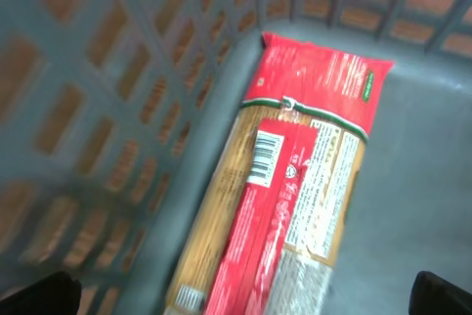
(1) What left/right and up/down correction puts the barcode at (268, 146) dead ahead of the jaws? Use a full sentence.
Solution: In the plane at right angles to the fingers, the tool must move to align with the barcode at (268, 146) by 0.7 inches to the right and 0.3 inches up.
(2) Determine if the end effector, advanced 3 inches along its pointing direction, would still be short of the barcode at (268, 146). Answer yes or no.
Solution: yes
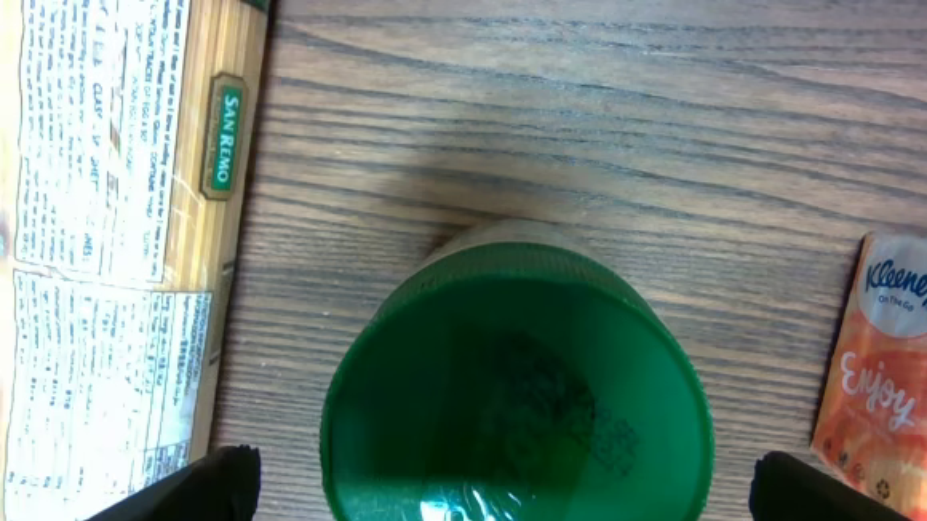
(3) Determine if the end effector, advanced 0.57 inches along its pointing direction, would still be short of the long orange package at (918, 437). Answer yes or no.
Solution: yes
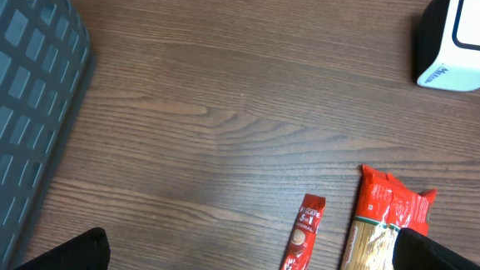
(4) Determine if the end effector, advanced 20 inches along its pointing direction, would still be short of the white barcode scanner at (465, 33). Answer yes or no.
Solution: no
